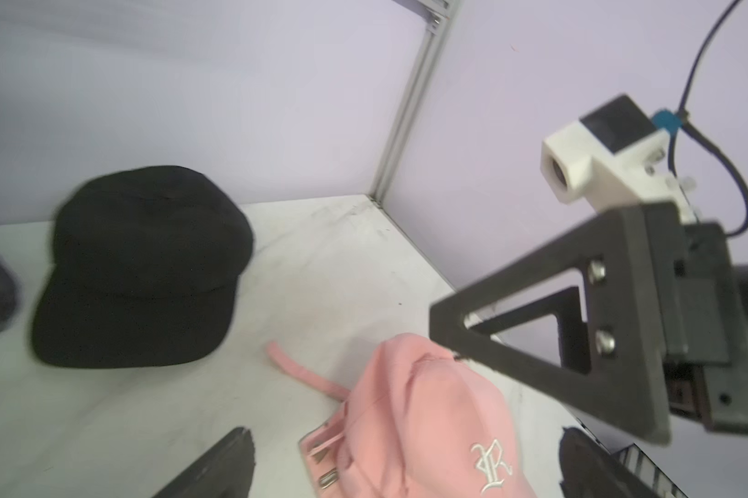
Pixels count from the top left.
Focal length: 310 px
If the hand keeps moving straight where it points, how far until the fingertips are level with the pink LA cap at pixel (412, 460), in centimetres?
11.8 centimetres

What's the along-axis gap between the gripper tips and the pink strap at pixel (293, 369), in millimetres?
232 millimetres

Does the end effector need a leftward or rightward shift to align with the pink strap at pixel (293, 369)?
left

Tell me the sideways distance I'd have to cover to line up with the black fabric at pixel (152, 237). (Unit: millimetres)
left 283 millimetres

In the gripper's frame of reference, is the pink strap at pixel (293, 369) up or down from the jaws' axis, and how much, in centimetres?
down 19.1 centimetres

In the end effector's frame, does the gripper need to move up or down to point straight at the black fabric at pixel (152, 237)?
down

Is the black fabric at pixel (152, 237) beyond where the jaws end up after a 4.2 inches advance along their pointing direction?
yes

